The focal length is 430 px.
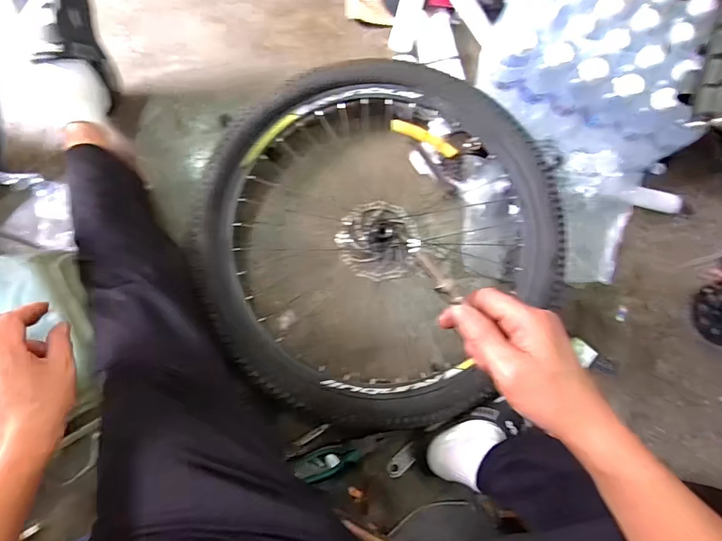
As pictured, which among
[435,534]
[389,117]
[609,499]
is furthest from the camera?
[389,117]

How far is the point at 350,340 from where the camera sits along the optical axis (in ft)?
2.578

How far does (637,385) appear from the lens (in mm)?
832

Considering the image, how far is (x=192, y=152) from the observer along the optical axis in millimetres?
835

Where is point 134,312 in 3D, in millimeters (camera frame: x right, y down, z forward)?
(-293, 54, 555)

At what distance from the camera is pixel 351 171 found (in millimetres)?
807

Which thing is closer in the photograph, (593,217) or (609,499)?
(609,499)

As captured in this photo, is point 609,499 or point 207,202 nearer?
point 609,499

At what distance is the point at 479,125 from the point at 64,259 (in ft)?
2.438

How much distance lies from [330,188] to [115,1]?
0.577 metres

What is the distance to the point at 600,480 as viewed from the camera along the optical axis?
1.016ft

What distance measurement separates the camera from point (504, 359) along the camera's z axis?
314mm

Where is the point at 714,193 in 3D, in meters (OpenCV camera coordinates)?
(0.741, -0.162, 0.895)

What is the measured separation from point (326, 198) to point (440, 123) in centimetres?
26.7

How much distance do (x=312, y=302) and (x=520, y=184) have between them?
43.3 centimetres

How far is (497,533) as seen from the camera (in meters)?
0.726

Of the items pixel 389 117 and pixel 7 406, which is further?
pixel 389 117

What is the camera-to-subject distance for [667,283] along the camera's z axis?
880 mm

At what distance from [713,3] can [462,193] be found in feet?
1.496

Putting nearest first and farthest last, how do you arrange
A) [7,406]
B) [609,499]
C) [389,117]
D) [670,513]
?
[670,513] < [609,499] < [7,406] < [389,117]

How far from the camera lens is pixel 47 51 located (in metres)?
0.680

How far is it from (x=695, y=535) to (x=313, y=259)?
2.044 feet

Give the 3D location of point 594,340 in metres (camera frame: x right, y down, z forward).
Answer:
(0.464, 0.140, 0.852)
